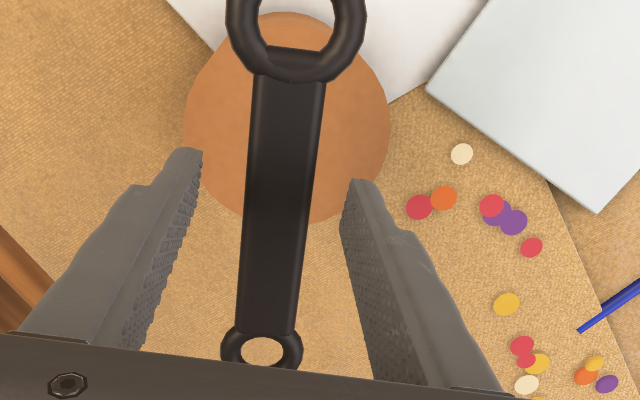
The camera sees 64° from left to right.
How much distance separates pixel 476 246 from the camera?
1.384ft

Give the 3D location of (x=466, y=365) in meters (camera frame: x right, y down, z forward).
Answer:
(0.030, 0.034, 0.106)

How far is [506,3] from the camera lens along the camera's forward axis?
34.2 cm

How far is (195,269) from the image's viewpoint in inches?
16.49

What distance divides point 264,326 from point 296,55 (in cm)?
12.0

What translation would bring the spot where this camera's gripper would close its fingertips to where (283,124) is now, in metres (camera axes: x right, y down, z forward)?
(0.005, -0.025, -0.011)

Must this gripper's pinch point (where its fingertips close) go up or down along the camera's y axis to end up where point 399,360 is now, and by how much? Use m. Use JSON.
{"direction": "down", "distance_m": 0.040}

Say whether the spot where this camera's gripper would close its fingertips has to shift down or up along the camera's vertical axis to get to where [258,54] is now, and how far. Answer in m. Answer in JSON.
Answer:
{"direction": "up", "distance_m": 0.049}

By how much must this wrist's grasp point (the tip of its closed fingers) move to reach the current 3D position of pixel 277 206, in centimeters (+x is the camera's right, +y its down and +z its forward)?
(0.1, 0.6, 0.2)

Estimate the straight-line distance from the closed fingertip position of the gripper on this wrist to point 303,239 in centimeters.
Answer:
2.6

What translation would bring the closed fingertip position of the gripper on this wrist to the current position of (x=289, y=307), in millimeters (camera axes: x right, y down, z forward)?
(5, 51, 22)

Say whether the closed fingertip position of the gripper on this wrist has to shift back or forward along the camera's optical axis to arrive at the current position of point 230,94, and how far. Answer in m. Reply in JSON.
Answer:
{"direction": "forward", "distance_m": 0.055}

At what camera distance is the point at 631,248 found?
438 mm

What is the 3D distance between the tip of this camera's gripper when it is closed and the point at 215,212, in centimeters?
20.4

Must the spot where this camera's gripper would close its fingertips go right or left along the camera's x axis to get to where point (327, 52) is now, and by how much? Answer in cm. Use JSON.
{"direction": "right", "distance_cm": 2.1}

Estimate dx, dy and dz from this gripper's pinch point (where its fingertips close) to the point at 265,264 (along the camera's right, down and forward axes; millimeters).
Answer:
(-5, 31, 12)

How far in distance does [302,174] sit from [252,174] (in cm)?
2.0

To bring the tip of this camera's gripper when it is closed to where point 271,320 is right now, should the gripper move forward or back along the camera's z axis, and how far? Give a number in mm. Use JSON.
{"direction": "forward", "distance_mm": 24}

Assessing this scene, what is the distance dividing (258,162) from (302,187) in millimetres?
20

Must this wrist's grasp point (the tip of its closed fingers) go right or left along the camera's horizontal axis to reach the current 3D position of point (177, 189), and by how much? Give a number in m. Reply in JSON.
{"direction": "left", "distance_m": 0.025}
